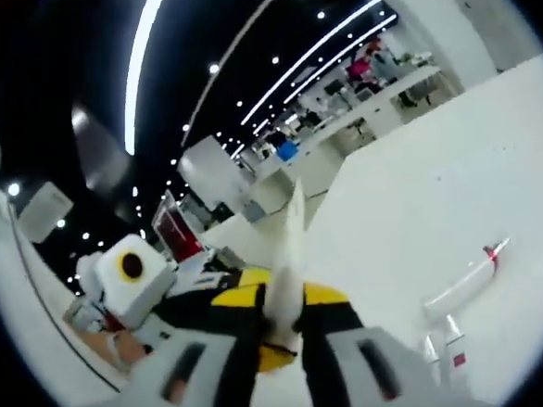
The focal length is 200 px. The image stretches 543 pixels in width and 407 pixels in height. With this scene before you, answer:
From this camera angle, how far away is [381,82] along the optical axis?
10.092 ft

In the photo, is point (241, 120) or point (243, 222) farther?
point (241, 120)

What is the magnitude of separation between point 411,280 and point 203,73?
11.556 feet

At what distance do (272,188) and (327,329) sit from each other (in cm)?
383.2

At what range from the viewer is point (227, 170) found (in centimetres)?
475.9

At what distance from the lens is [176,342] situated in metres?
0.053

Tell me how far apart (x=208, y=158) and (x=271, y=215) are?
219.4 centimetres

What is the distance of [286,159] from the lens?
3.094 metres

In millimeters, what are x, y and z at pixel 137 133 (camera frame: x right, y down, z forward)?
(-2341, -1197, 2618)

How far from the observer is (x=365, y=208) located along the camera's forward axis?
1.729 ft

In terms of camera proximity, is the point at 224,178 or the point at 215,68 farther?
the point at 224,178

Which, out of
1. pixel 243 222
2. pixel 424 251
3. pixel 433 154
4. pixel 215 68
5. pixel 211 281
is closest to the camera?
pixel 211 281

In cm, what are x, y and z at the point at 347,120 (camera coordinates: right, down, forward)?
(106.1, -118.2, 241.9)

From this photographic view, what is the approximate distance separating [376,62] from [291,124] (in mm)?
2925

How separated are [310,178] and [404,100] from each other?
2.205 metres

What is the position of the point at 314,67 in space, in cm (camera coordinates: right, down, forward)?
(128.4, -420.3, 480.5)

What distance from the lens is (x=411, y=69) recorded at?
2.192 metres

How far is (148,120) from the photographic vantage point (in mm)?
2607

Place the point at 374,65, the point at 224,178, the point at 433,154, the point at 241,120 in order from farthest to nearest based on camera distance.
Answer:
the point at 241,120, the point at 224,178, the point at 374,65, the point at 433,154

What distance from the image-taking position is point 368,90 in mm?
3042

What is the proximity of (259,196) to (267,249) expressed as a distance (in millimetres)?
1825

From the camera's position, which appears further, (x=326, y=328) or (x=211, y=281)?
(x=211, y=281)

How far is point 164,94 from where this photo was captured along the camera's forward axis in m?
2.341
